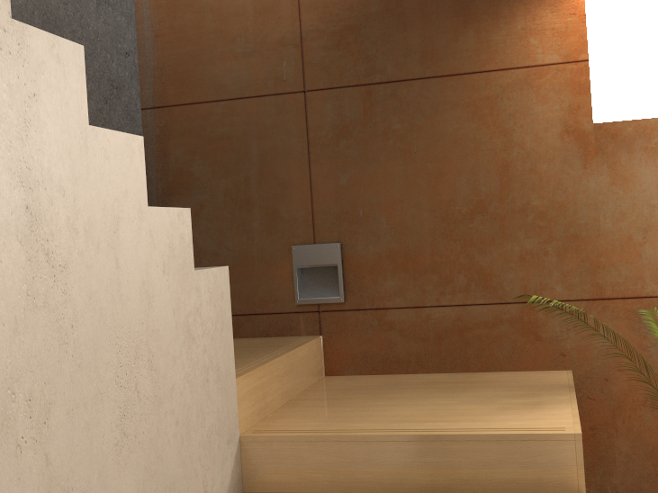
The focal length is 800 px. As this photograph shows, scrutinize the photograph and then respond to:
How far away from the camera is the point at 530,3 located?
3238mm

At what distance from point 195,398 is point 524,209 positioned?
165 cm

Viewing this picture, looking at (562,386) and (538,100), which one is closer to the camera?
(562,386)

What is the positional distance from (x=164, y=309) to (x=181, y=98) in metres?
1.77

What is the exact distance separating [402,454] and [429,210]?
4.11ft

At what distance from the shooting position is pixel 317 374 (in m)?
3.41

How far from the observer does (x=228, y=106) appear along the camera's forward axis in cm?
361

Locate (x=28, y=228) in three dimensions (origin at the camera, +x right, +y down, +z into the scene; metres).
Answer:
(-0.59, -0.03, 1.60)

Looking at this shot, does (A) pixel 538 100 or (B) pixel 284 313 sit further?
(B) pixel 284 313

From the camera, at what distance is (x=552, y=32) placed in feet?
10.6

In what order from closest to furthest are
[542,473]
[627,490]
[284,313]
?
[542,473] → [627,490] → [284,313]

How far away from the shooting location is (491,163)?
3.30 metres

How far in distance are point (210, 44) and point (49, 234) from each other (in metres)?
2.15

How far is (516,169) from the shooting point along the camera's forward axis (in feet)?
10.7

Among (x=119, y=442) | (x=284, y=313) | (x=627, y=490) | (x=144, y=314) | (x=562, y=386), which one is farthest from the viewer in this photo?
(x=284, y=313)

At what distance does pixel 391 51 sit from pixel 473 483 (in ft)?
6.11

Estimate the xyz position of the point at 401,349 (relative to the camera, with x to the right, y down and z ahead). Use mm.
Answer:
(310, 442, 3429)

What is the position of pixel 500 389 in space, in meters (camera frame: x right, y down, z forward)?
(0.64, 0.53, 2.97)

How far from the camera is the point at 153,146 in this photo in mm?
3709

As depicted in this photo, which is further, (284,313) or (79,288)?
(284,313)

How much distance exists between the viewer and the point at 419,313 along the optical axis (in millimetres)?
3402

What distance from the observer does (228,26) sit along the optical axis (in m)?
3.59

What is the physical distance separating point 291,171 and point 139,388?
1724 mm
